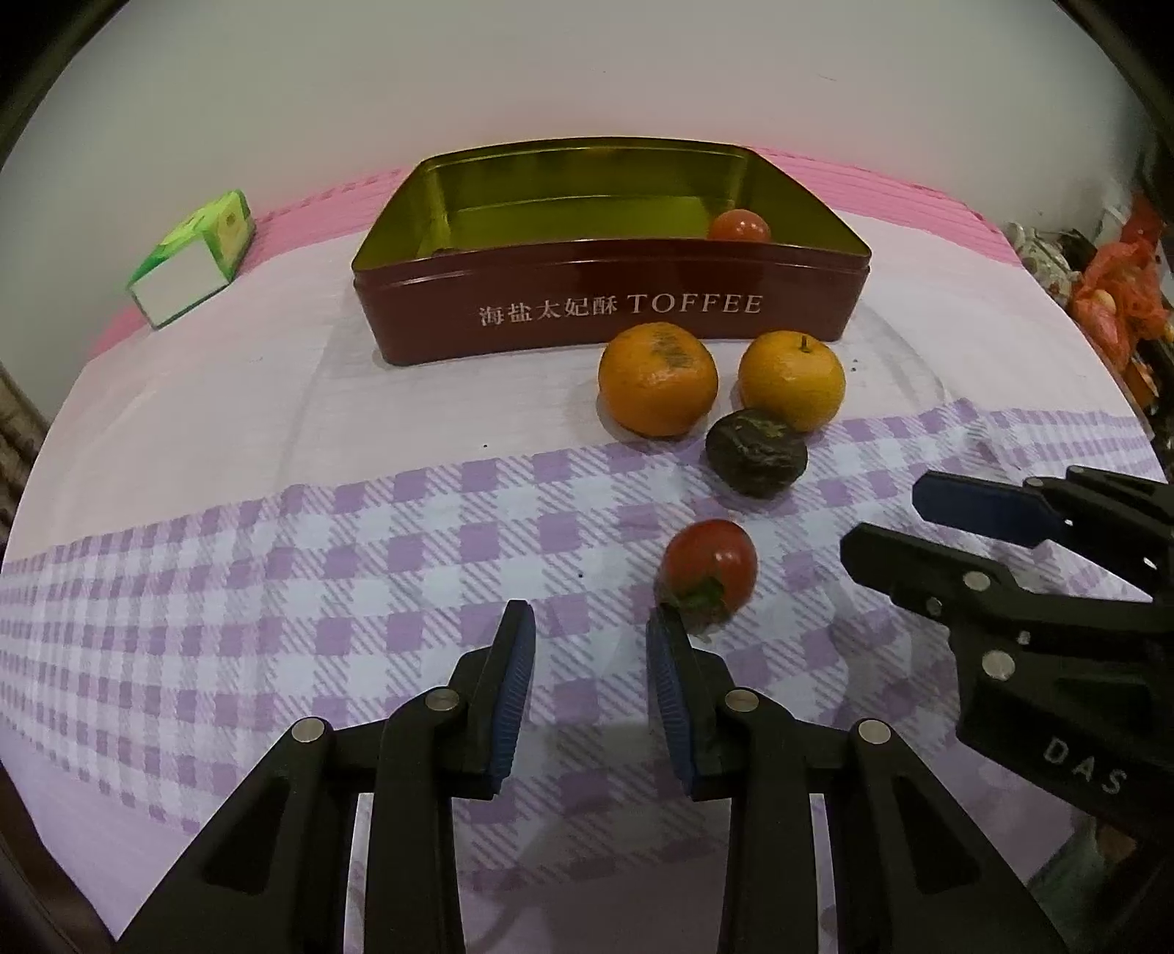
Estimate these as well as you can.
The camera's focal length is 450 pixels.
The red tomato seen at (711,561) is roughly 2.6 cm across.
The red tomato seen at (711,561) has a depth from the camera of 11.3 cm.
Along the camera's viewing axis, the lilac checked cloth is 13.2 cm out.
